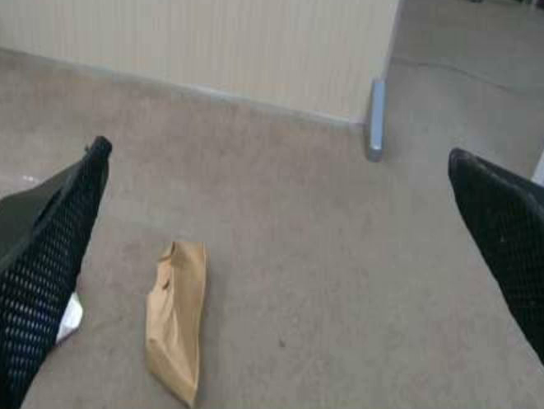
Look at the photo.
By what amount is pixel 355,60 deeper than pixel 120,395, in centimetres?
around 53.9 cm
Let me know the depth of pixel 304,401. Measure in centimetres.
around 55.3 cm
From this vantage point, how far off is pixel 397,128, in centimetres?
around 115.7 cm
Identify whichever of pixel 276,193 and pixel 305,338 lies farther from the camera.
pixel 276,193
